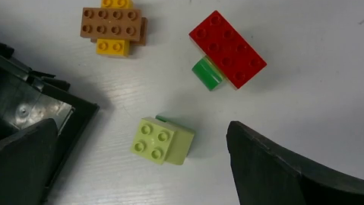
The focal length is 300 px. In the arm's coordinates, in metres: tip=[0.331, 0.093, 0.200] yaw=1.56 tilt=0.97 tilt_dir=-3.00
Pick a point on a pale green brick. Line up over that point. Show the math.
Pale green brick: pixel (162, 140)
Where the gripper would land: (185, 120)
Error right in the picture ~ -0.011 m
Error up in the picture ~ -0.016 m
Picture right, in the arm's axes = (cos(yaw), sin(yaw)) = (cos(1.56), sin(1.56)) = (0.011, 1.000)
Picture up, in the arm's axes = (-sin(yaw), cos(yaw)) = (-1.000, 0.011)
Move = error right * picture right + error up * picture up = -0.011 * (0.011, 1.000) + (-0.016) * (-1.000, 0.011) = (0.016, -0.011) m
New position = tip + move = (0.331, 0.093) + (0.016, -0.011) = (0.347, 0.082) m
Length of the move = sqrt(0.016**2 + (-0.011)**2) = 0.019 m
Lined up before the move (within 0.02 m)? 0.019 < 0.02, so yes
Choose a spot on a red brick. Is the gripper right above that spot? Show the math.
Red brick: pixel (229, 49)
Where the gripper would land: (185, 120)
Error right in the picture ~ 0.046 m
Error up in the picture ~ 0.061 m
Picture right, in the arm's axes = (cos(yaw), sin(yaw)) = (cos(1.56), sin(1.56)) = (0.011, 1.000)
Picture up, in the arm's axes = (-sin(yaw), cos(yaw)) = (-1.000, 0.011)
Move = error right * picture right + error up * picture up = 0.046 * (0.011, 1.000) + 0.061 * (-1.000, 0.011) = (-0.060, 0.047) m
New position = tip + move = (0.331, 0.093) + (-0.060, 0.047) = (0.271, 0.140) m
Length of the move = sqrt((-0.060)**2 + 0.047**2) = 0.076 m
Lined up (within 0.02 m)? 0.076 >= 0.02, so no
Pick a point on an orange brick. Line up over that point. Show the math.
Orange brick: pixel (113, 25)
Where the gripper would land: (185, 120)
Error right in the picture ~ -0.068 m
Error up in the picture ~ 0.098 m
Picture right, in the arm's axes = (cos(yaw), sin(yaw)) = (cos(1.56), sin(1.56)) = (0.011, 1.000)
Picture up, in the arm's axes = (-sin(yaw), cos(yaw)) = (-1.000, 0.011)
Move = error right * picture right + error up * picture up = -0.068 * (0.011, 1.000) + 0.098 * (-1.000, 0.011) = (-0.099, -0.067) m
New position = tip + move = (0.331, 0.093) + (-0.099, -0.067) = (0.232, 0.026) m
Length of the move = sqrt((-0.099)**2 + (-0.067)**2) = 0.120 m
Lined up before the move (within 0.02 m)? 0.120 >= 0.02, so no
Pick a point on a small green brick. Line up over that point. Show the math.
Small green brick: pixel (207, 73)
Where the gripper would land: (185, 120)
Error right in the picture ~ 0.026 m
Error up in the picture ~ 0.048 m
Picture right, in the arm's axes = (cos(yaw), sin(yaw)) = (cos(1.56), sin(1.56)) = (0.011, 1.000)
Picture up, in the arm's axes = (-sin(yaw), cos(yaw)) = (-1.000, 0.011)
Move = error right * picture right + error up * picture up = 0.026 * (0.011, 1.000) + 0.048 * (-1.000, 0.011) = (-0.048, 0.027) m
New position = tip + move = (0.331, 0.093) + (-0.048, 0.027) = (0.283, 0.120) m
Length of the move = sqrt((-0.048)**2 + 0.027**2) = 0.055 m
Lined up before the move (within 0.02 m)? 0.055 >= 0.02, so no
